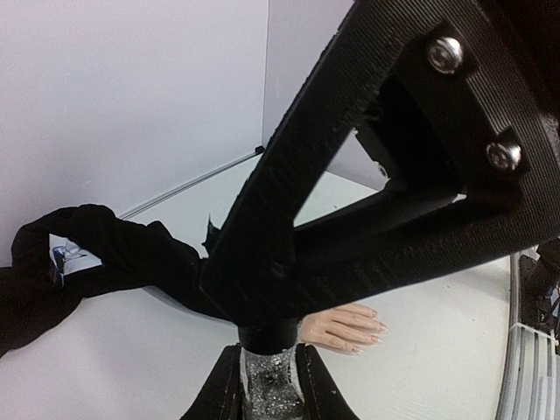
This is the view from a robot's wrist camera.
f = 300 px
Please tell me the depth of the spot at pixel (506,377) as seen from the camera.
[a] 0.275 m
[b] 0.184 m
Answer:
[a]
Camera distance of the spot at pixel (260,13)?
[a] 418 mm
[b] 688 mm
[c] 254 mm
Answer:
[b]
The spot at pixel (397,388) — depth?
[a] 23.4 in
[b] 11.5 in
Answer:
[b]
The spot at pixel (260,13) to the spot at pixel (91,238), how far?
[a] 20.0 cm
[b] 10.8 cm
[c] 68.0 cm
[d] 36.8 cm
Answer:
[c]
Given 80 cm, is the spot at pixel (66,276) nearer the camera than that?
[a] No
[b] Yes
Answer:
[b]
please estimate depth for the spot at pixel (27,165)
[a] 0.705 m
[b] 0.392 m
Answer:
[b]
